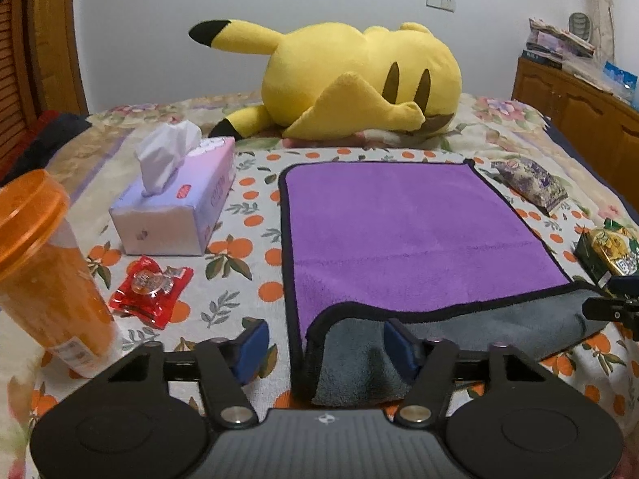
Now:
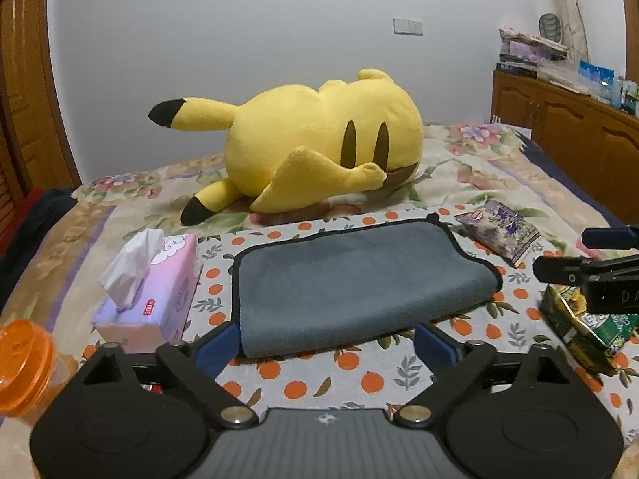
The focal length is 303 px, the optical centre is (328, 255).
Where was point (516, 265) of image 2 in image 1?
[550, 215]
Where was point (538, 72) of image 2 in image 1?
[563, 65]
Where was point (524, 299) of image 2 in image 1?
[560, 243]
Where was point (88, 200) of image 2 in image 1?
[104, 123]
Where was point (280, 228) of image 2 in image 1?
[318, 150]
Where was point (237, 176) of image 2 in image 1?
[273, 100]
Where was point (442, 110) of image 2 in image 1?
[464, 86]
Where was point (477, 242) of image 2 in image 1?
[512, 189]
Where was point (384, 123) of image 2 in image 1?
[427, 70]
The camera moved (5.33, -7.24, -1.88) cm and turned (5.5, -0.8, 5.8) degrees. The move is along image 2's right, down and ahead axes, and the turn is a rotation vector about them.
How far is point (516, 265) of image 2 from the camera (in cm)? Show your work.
Match in image 1: (550, 215)
Lens distortion: too large to triangulate
Depth by eye ≈ 36.7 cm
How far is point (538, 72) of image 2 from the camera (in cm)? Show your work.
Match in image 1: (563, 65)
Lens distortion: too large to triangulate
Depth by eye ≈ 110.0 cm
